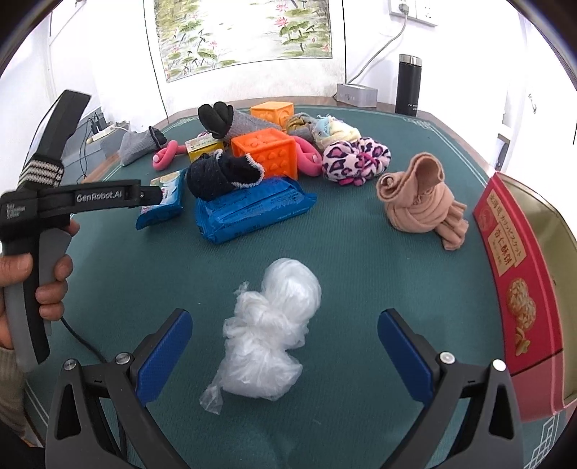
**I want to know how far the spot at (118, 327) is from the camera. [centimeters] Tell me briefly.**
I'd say 13.2 cm.

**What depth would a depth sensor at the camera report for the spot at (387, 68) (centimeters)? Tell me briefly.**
It's roughly 49.9 cm from the lens.

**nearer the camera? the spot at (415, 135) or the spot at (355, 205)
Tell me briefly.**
That's the spot at (355, 205).

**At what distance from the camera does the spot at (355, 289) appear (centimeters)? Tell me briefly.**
Depth: 14.7 cm.

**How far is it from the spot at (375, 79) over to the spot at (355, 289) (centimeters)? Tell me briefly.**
75.7 cm

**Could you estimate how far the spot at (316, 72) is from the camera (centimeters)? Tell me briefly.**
The spot at (316, 72) sits about 56.9 cm away.

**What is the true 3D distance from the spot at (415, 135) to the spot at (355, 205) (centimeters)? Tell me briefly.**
It comes to 31.5 cm.

